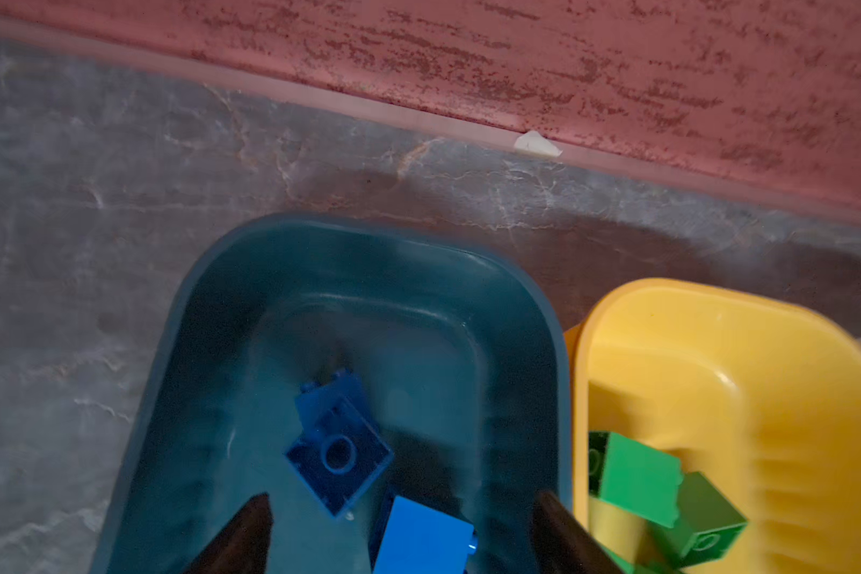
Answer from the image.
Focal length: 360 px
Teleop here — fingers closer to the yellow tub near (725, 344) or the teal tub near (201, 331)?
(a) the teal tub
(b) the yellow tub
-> (a) the teal tub
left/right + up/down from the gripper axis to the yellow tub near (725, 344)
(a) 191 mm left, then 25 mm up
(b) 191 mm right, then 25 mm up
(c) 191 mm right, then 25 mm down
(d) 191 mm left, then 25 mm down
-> (c) 191 mm right, then 25 mm down
